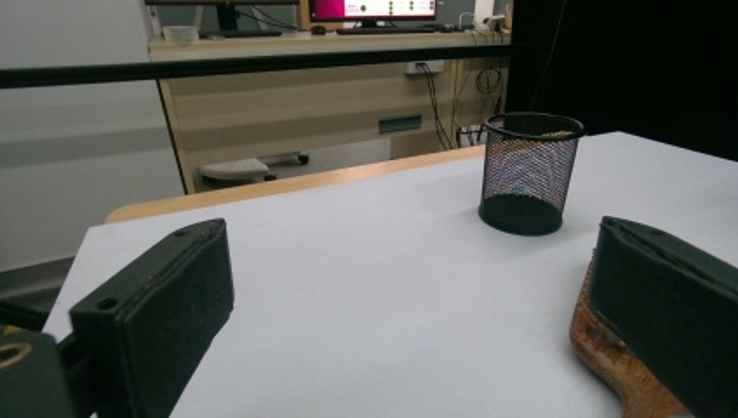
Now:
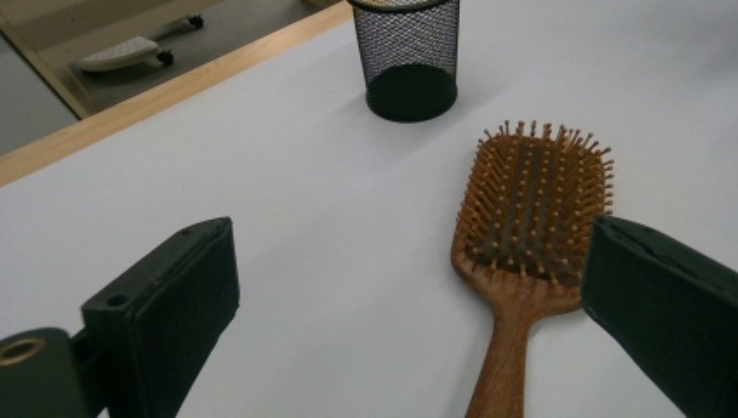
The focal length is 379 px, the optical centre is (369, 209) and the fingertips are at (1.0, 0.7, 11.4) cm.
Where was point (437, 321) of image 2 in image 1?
[556, 393]
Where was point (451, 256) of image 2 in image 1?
[571, 336]
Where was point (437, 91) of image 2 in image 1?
[546, 215]
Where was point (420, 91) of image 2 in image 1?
[531, 212]
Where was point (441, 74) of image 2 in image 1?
[551, 203]
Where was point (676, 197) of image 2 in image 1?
out of view
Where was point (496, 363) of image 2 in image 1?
out of view
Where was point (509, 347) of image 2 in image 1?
out of view
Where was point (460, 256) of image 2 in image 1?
[582, 335]
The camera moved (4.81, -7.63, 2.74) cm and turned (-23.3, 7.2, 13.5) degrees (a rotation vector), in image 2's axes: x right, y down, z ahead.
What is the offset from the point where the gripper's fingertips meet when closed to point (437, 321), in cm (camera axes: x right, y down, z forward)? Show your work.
In image 1: (556, 393)
Lens distortion: small
With the camera's turn undone = (556, 393) rotated by (23.3, -7.2, -13.5) degrees = (504, 187)
Shift in y = 187 − 321 = -134 px
Pixels from centre = 187 − 209 = -22 px
Depth = (focal length × move down − pixels from centre × move ahead) / shift = (379 × (-7.63) − (-22) × 2.74) / (-134) = (-2891.77 − (-60.28)) / (-134) = -2831.49 / (-134) = 21.1 cm
Right of the camera = (x − centre x) × depth / focal length = (437 − 369) × 21.1 / 379 = 3.8 cm
Down from the camera = (y − centre y) × depth / focal length = (321 − 209) × 21.1 / 379 = 6.2 cm
Offset = (right, down, depth) − fingertips = (3.8, 6.2, 21.1) − (1.0, 0.7, 11.4) = (2.8, 5.5, 9.7) cm
Would closing now pinch that exact spot? no
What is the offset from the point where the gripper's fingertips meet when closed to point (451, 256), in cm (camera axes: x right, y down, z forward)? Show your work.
In image 1: (571, 336)
Lens distortion: small
With the camera's turn undone = (571, 336) rotated by (23.3, -7.2, -13.5) degrees = (513, 135)
Shift in y = 135 − 256 = -121 px
Pixels from centre = 135 − 209 = -74 px
Depth = (focal length × move down − pixels from centre × move ahead) / shift = (379 × (-7.63) − (-74) × 2.74) / (-121) = (-2891.77 − (-202.76)) / (-121) = -2689.01 / (-121) = 22.2 cm
Right of the camera = (x − centre x) × depth / focal length = (451 − 369) × 22.2 / 379 = 4.8 cm
Down from the camera = (y − centre y) × depth / focal length = (256 − 209) × 22.2 / 379 = 2.8 cm
Offset = (right, down, depth) − fingertips = (4.8, 2.8, 22.2) − (1.0, 0.7, 11.4) = (3.8, 2.1, 10.8) cm
Would closing now pinch that exact spot? no
